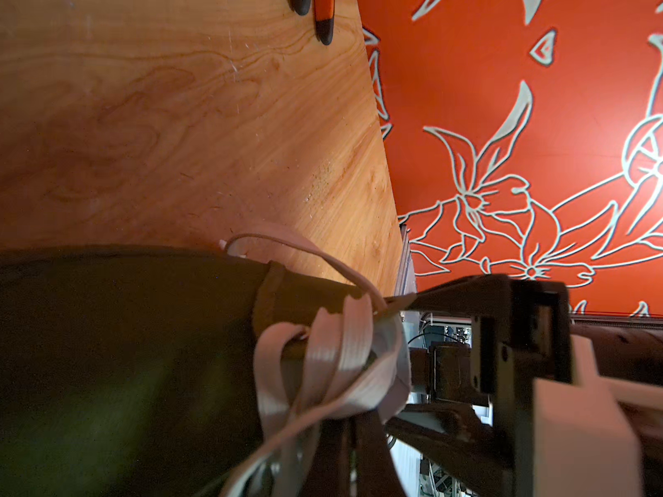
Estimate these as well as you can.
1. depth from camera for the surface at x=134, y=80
11.9cm
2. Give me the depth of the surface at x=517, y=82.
42.6cm
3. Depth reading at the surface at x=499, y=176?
52.1cm
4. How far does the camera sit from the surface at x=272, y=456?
8.2cm
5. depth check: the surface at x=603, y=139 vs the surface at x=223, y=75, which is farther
The surface at x=603, y=139
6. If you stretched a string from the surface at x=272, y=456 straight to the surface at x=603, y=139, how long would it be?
62.8cm
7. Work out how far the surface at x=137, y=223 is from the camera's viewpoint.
12.0cm
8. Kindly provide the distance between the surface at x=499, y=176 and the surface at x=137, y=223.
58.6cm
